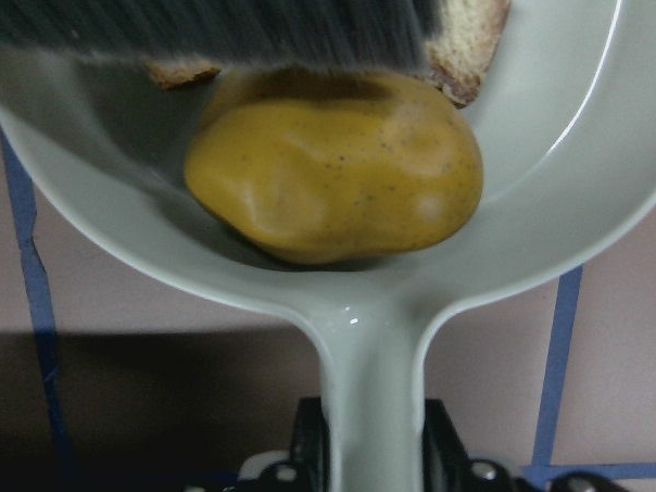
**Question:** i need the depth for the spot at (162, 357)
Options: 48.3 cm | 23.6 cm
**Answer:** 23.6 cm

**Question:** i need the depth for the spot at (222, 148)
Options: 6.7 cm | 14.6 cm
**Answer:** 14.6 cm

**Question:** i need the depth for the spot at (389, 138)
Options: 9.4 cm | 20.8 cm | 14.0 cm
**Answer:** 14.0 cm

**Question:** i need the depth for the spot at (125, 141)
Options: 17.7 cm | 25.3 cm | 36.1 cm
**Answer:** 17.7 cm

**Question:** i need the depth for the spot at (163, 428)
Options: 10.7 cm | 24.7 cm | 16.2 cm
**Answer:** 24.7 cm

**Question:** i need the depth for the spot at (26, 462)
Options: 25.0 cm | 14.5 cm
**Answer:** 25.0 cm

